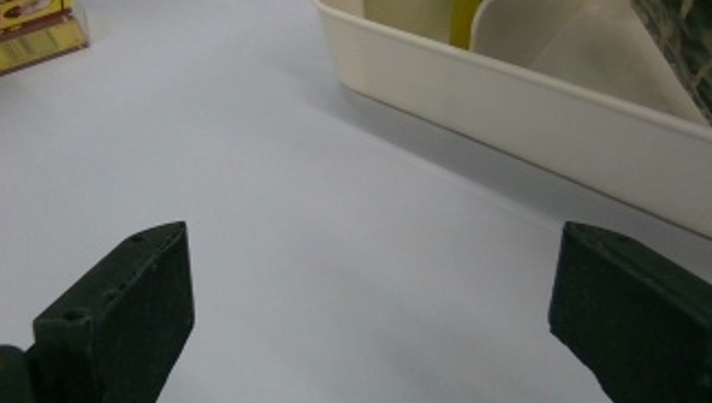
<question>Is the distance from the camera to the spot at (x=546, y=395) smaller than the distance from the camera to the spot at (x=546, y=9)? Reply YES or NO.</question>
<answer>YES.</answer>
<question>Given 10 cm, is the spot at (x=318, y=99) nearer the camera than that? Reply YES or NO.</question>
<answer>NO.</answer>
<question>What's the depth of the spot at (x=55, y=244) in this frame? Use centimeters.</question>
<answer>20.5 cm.</answer>
